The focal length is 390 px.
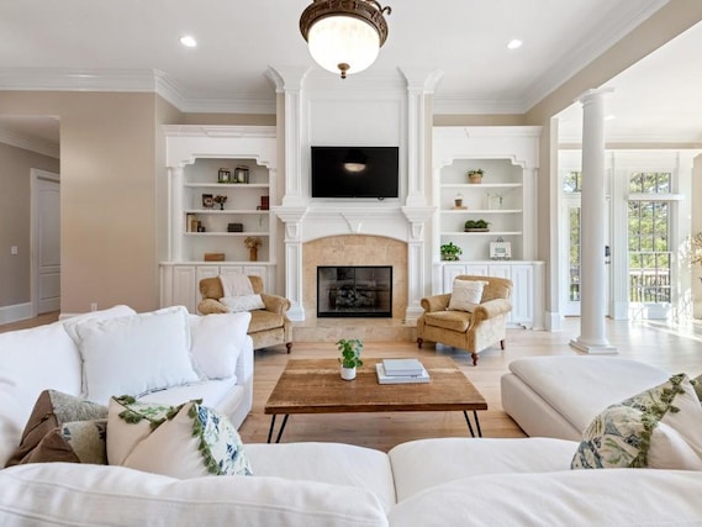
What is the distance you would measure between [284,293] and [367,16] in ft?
11.9

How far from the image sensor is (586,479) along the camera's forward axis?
26.7 inches

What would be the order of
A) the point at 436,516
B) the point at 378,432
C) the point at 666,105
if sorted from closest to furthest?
1. the point at 436,516
2. the point at 378,432
3. the point at 666,105

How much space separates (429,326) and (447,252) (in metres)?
1.57

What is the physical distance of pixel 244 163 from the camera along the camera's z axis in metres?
5.84

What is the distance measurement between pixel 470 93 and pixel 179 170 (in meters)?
4.15

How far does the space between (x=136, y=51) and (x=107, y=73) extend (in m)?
0.73

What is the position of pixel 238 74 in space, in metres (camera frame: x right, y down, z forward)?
(-1.41, -2.38, 4.98)

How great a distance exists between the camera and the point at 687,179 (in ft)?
19.9

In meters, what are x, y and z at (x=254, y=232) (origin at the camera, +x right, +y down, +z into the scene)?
(-1.39, -0.45, 5.71)

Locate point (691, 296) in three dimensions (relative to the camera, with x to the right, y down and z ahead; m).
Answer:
(5.47, 0.53, 6.08)

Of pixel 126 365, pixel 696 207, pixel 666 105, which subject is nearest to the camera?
pixel 126 365

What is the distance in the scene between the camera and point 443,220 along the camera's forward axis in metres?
5.88

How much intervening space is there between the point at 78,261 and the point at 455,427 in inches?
195

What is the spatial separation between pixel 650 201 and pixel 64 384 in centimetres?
771

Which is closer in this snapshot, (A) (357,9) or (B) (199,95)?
(A) (357,9)

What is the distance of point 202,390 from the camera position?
6.74 feet

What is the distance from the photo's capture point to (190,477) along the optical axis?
816 mm

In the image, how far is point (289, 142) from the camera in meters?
5.01

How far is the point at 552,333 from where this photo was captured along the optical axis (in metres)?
4.98

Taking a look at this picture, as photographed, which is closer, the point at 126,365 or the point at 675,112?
the point at 126,365

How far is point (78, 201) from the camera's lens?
5.01 m

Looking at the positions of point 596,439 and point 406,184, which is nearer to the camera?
point 596,439
